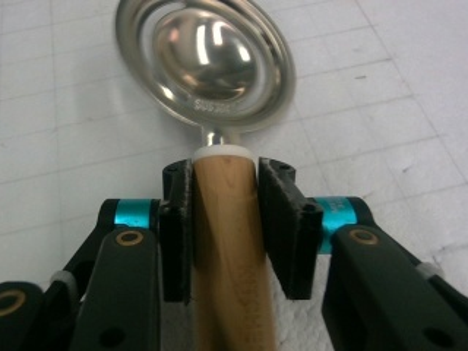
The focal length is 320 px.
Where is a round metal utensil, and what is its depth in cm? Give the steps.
Location: (205, 51)
Edges: (132, 72), (293, 72)
Apparent size = 293 - 132 = 161 px
Real size: about 5.5 cm
Distance from the camera = focal length * real size / apparent size = 320 * 5.5 / 161 = 10.9 cm
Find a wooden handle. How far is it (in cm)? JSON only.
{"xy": [234, 328], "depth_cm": 7.2}
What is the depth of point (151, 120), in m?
0.123
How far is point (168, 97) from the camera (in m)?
0.101
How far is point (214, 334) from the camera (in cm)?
7.3
